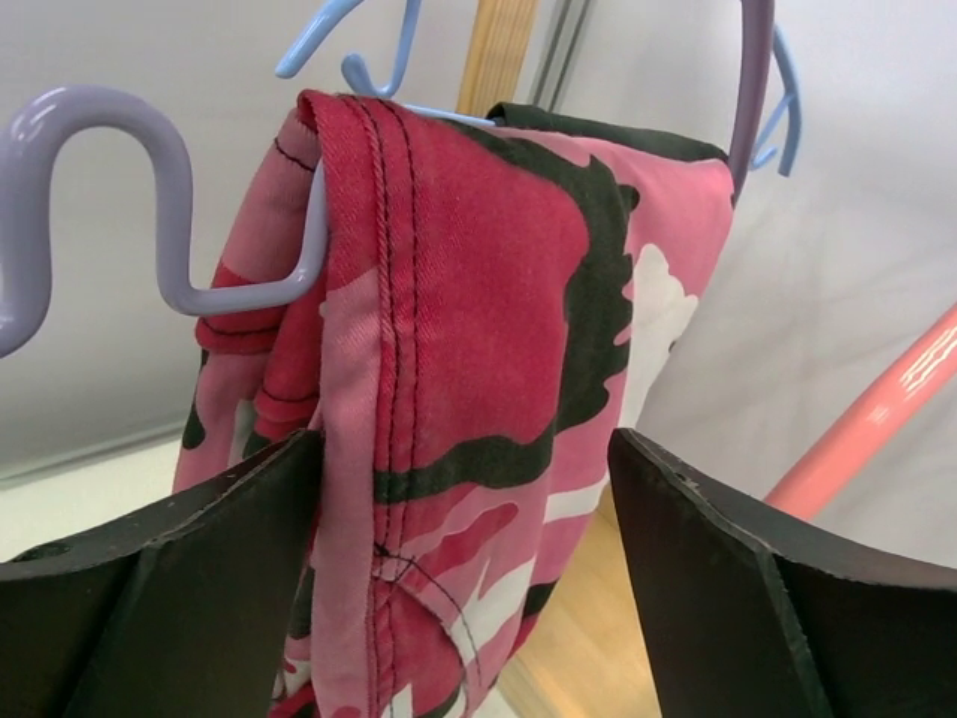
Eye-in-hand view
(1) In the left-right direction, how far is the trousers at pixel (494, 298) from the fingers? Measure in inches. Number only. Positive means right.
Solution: 0.3
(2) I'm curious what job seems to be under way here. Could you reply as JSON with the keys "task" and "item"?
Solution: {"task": "handling clothing on a rack", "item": "pink camouflage garment"}
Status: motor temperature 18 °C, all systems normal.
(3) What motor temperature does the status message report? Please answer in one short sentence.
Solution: The motor temperature is 18 °C.
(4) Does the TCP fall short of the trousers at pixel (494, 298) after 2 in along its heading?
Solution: No
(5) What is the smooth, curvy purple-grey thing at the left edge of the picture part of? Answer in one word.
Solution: Hanger
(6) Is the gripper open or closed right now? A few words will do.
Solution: It looks open.
